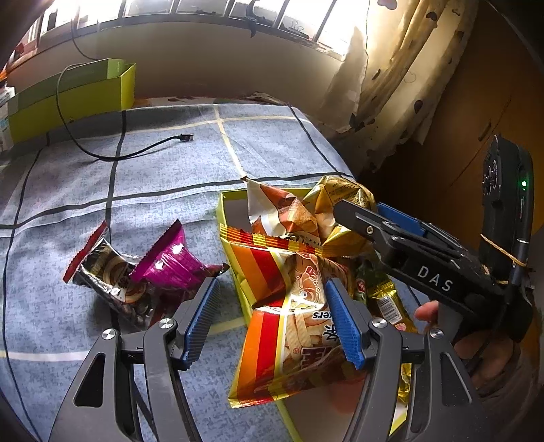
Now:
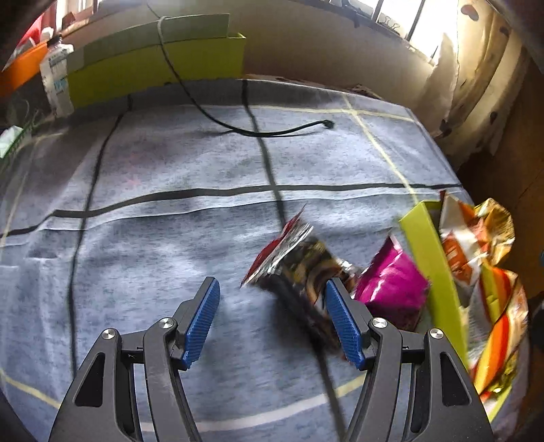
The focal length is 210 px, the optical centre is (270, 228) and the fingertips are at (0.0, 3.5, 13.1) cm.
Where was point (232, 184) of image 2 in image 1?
[87, 199]
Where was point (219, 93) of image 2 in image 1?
[105, 126]
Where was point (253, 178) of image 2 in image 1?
[100, 194]
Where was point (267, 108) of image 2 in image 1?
[139, 132]
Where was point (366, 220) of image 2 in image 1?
[174, 216]
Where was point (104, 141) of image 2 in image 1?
[27, 173]
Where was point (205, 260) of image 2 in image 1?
[64, 250]
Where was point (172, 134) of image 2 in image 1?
[63, 166]
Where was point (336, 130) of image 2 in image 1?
[192, 141]
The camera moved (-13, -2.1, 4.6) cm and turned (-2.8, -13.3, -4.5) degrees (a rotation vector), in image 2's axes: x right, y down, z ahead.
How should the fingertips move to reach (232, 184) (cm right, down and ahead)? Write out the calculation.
Match in image 1: (87, 199)
Lens distortion: too large to triangulate
Estimated depth: about 15.9 cm
Right of the camera = (x - centre x) * depth / focal length = (232 - 270) * 15.9 / 210 = -2.9 cm
Down from the camera = (y - centre y) * depth / focal length = (184 - 228) * 15.9 / 210 = -3.3 cm
Offset = (right, down, depth) - fingertips = (-2.9, -3.3, 15.9) - (0.0, 3.5, 13.1) = (-2.9, -6.8, 2.8) cm
If I closed now, would that point be between the fingertips? no
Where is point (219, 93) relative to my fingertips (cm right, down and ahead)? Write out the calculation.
Match in image 1: (105, 126)
Lens distortion: too large to triangulate
Estimated depth: about 23.0 cm
Right of the camera: about -6.7 cm
Down from the camera: about -17.9 cm
Offset = (right, down, depth) - fingertips = (-6.7, -17.9, 23.0) - (0.0, 3.5, 13.1) = (-6.7, -21.4, 9.9) cm
If I closed now, would that point be between the fingertips? no
